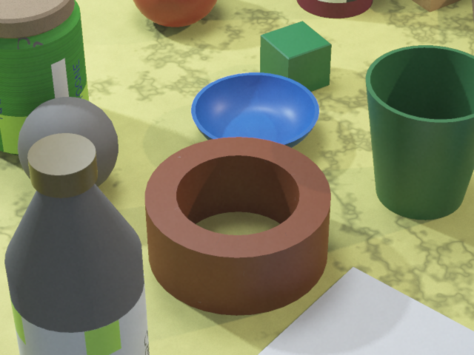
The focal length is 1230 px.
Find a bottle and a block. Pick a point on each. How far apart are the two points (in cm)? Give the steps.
Bottle: at (75, 261), depth: about 55.1 cm
Block: at (297, 55), depth: about 88.9 cm
Difference across the image: about 17.2 cm
Depth difference = 88.9 - 55.1 = 33.8 cm
Distance = sqrt(difference across the image^2 + depth difference^2) = sqrt(17.2^2 + 33.8^2) = 37.9 cm
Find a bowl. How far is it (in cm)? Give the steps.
Location: (255, 109)
Edge pixels: (192, 101), (318, 114)
Size in the image = sqrt((318 - 192)^2 + (114 - 101)^2) = 127 px
True size: about 9.0 cm
Distance from the camera = focal length * true size / size in the image = 1230 * 9.0 / 127 = 87.2 cm
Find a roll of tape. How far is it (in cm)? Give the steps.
Location: (238, 260)
Edge pixels: (147, 226), (329, 226)
Size in the image = 329 - 147 = 182 px
True size: about 11.0 cm
Distance from the camera = focal length * true size / size in the image = 1230 * 11.0 / 182 = 74.3 cm
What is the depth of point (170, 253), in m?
0.730
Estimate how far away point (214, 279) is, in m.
0.723
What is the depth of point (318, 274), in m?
0.759
